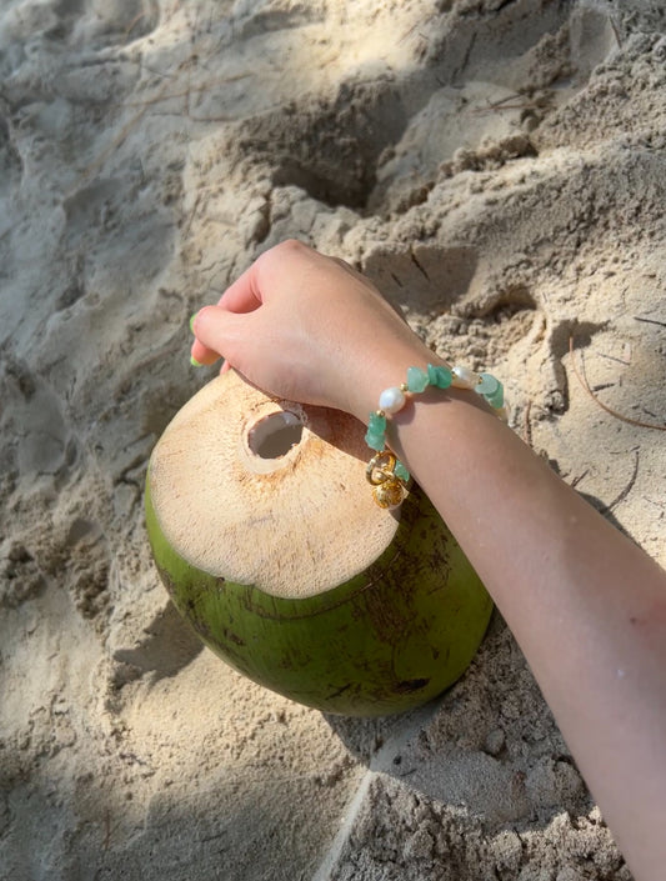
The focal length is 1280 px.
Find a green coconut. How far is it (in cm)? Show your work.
Location: (308, 556)
Opposite edges: (168, 426), (447, 686)
Size in pixels = sqrt((447 - 168)^2 + (686 - 426)^2) = 381 px
Actual size: about 17.8 cm
Distance = focal length * actual size / size in pixels = 1280 * 17.8 / 381 = 59.8 cm
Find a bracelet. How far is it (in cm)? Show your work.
Location: (395, 401)
Opposite edges: (366, 476), (469, 369)
Size in pixels = sqrt((469 - 366)^2 + (476 - 369)^2) = 149 px
Actual size: about 6.6 cm
Distance = focal length * actual size / size in pixels = 1280 * 6.6 / 149 = 56.7 cm
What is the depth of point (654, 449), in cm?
65.6
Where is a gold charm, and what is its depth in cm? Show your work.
Location: (385, 480)
Opposite edges: (377, 452), (392, 506)
Size in pixels = sqrt((392 - 377)^2 + (506 - 452)^2) = 56 px
Actual size: about 2.5 cm
Distance = focal length * actual size / size in pixels = 1280 * 2.5 / 56 = 57.1 cm
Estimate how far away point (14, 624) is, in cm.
76.2
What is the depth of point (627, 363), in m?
0.689
